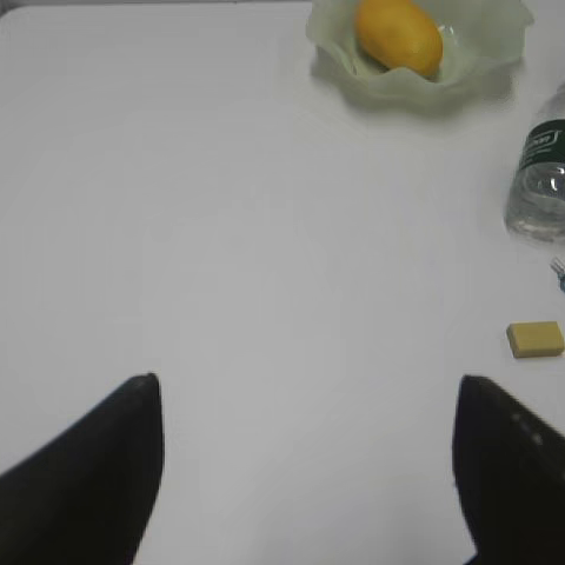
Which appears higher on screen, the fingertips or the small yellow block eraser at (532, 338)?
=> The small yellow block eraser at (532, 338) is higher in the picture.
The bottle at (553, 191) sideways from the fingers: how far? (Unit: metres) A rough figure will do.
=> 0.18 metres right, roughly.
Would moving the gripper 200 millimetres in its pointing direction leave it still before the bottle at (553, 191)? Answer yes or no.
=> Yes
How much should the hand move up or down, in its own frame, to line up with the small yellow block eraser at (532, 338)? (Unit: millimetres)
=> The TCP, moving up or down in the end effector's frame to center on the small yellow block eraser at (532, 338), needs to go 110 millimetres down.
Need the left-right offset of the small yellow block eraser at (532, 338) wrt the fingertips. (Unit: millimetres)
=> Roughly 155 millimetres right for the small yellow block eraser at (532, 338).
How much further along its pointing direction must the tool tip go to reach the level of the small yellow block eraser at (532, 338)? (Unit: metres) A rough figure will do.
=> About 0.24 metres, forward only.
